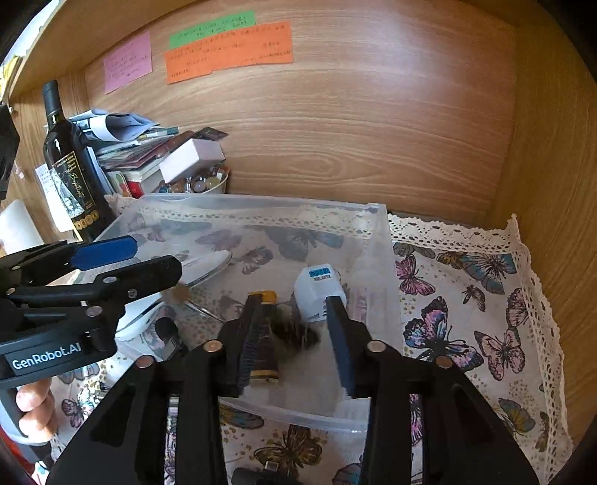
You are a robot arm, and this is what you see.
camera depth of the spot at pixel <423, 279> - 20.3 centimeters
the spot at pixel <423, 279> distance from the spot at pixel <343, 266> - 8.4 centimeters
the spot at pixel <343, 266> depth (from camera) - 22.5 centimeters
distance the spot at pixel <247, 350> to the spot at pixel <283, 300> - 12.0 centimeters
depth of the spot at pixel <461, 183> - 25.9 centimeters
farther from viewpoint the spot at pixel <234, 118> vs the spot at pixel <283, 300> - the spot at pixel <234, 118>
